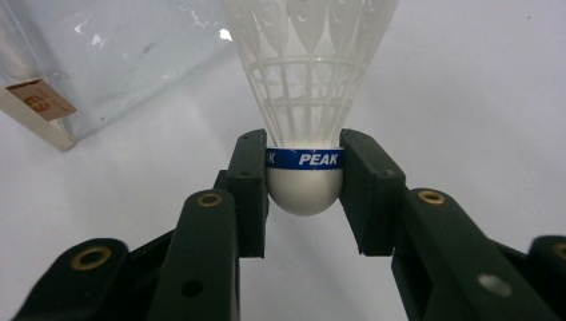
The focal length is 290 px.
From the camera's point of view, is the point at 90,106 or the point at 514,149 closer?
the point at 514,149

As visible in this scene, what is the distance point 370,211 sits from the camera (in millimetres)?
78

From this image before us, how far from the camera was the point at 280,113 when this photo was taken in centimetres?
9.4

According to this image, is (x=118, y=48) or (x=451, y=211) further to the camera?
(x=118, y=48)

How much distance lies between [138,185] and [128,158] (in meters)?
0.021

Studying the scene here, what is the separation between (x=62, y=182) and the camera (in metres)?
0.200

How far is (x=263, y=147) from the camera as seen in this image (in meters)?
0.095

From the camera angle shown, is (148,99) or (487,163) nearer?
(487,163)

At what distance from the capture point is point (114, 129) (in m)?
0.208

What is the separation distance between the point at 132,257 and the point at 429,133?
0.596 ft

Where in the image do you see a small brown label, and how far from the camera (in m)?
(39, 100), 0.168 m

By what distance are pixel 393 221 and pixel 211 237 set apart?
4.8 centimetres

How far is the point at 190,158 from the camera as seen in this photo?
0.196 meters

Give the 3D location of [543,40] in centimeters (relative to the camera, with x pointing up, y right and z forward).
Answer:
(8.1, 17.8, 19.6)

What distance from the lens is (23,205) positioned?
19.8 cm

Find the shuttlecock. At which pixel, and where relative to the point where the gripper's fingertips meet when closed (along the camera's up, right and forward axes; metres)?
(306, 114), offset (0.021, -0.001, -0.021)

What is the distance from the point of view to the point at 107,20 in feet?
0.772

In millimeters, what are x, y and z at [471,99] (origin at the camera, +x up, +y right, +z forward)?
(40, 125, 190)

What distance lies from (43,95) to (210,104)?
95 millimetres
